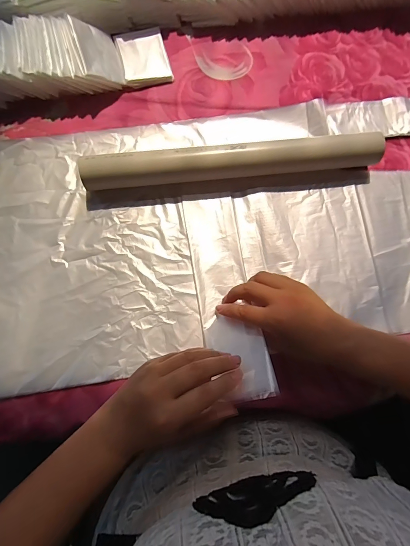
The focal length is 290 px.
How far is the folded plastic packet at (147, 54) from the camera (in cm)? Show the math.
Opposite edges: (135, 31), (151, 86)
Actual span: about 7.8 cm
Span in pixels = sqrt((151 - 135)^2 + (86 - 31)^2) = 57 px
Depth = focal length * actual span / span in pixels = 290 * 7.8 / 57 = 39.7 cm
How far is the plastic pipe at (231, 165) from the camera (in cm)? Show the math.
Opposite edges: (78, 174), (385, 147)
Actual span: about 37.0 cm
Span in pixels = sqrt((385 - 78)^2 + (174 - 147)^2) = 308 px
Depth = focal length * actual span / span in pixels = 290 * 37.0 / 308 = 34.8 cm
